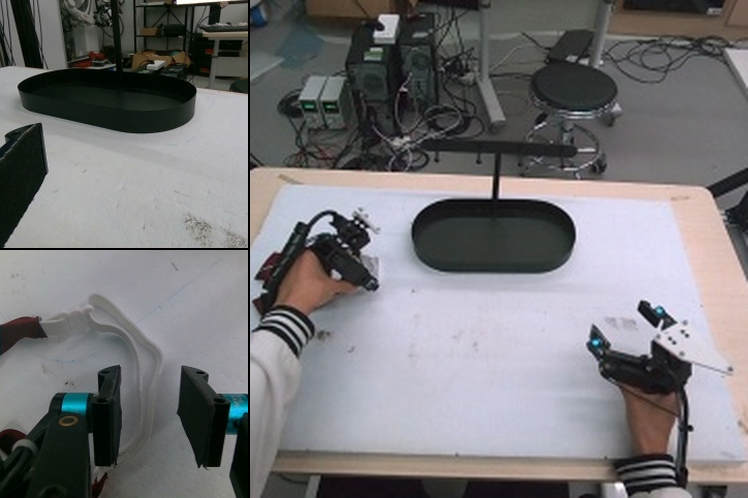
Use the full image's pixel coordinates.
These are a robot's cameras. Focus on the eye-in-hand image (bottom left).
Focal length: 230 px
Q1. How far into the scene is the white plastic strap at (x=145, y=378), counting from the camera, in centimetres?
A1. 12.0

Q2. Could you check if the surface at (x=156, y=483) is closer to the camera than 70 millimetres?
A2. No

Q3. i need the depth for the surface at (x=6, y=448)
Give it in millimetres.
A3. 116

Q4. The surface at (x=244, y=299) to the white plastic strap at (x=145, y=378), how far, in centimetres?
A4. 6.9

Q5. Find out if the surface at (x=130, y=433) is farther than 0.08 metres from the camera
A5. Yes

